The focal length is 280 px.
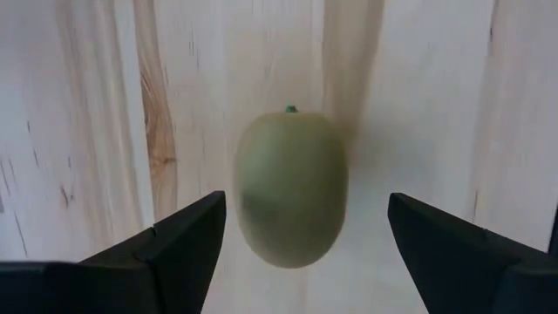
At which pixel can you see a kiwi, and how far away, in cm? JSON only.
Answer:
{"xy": [290, 187], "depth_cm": 11.6}

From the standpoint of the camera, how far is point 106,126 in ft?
0.513

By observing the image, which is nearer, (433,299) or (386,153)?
(433,299)

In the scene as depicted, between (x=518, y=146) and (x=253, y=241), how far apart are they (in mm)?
161

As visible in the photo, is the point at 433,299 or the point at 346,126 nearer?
the point at 433,299

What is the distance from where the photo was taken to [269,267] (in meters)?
0.177

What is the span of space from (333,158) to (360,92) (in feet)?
0.173

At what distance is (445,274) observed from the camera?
0.072 metres

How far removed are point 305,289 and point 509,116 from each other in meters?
0.158

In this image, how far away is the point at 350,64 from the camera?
15.1 centimetres

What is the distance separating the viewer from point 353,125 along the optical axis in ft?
0.520

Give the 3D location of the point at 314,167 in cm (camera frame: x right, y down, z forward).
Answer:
(1.4, 0.3, 11.8)

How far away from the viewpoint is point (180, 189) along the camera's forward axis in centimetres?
16.5

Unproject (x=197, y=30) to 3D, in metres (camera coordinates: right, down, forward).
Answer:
(-0.044, -0.068, 0.147)

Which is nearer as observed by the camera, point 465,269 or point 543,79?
point 465,269

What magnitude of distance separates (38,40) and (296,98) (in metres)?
0.138

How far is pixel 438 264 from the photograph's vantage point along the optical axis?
75 millimetres

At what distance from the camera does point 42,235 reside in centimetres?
17.0
